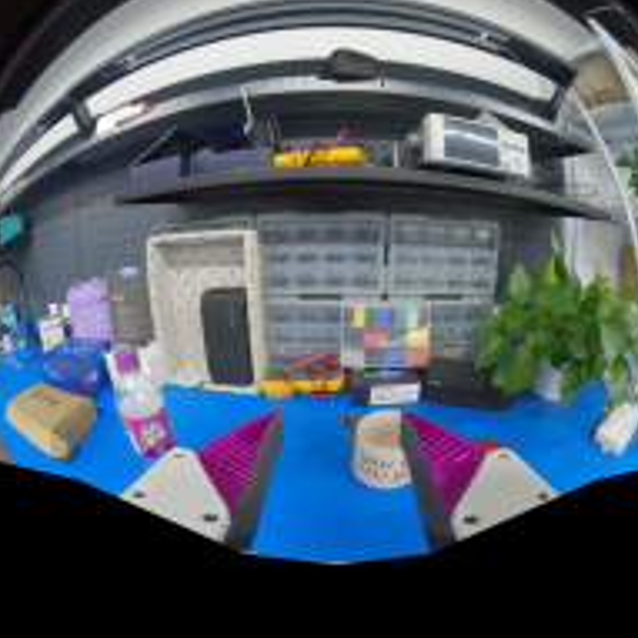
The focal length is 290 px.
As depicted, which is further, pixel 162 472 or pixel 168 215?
pixel 168 215

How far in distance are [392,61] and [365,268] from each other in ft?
1.888

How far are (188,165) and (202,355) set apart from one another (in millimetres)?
454

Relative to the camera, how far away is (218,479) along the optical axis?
0.092m

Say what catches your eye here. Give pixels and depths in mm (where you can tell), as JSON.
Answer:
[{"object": "small pale cup", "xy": [382, 449]}, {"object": "clear bottle", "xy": [141, 415]}, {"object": "white box-shaped appliance", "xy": [465, 145], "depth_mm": 366}, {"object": "purple container", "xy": [88, 312]}, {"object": "color checker card", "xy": [385, 342], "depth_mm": 607}, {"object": "white basket", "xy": [202, 302], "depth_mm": 567}]

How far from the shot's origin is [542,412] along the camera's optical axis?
455 millimetres

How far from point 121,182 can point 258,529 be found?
1.030 m

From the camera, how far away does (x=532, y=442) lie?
0.382 metres

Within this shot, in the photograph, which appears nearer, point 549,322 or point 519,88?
point 549,322

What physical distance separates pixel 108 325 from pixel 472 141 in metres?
0.911

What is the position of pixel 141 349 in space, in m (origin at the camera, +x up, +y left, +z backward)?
(-0.079, 0.428, -0.608)

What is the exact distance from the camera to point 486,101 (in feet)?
1.404

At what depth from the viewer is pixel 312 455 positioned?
436 mm

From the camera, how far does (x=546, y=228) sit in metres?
0.698

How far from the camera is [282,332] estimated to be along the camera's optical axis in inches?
26.63

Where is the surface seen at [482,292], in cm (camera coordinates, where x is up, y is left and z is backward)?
(6.0, -39.2, -62.3)

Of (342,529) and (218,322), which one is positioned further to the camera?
(218,322)

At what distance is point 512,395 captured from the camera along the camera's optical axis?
47.6 centimetres
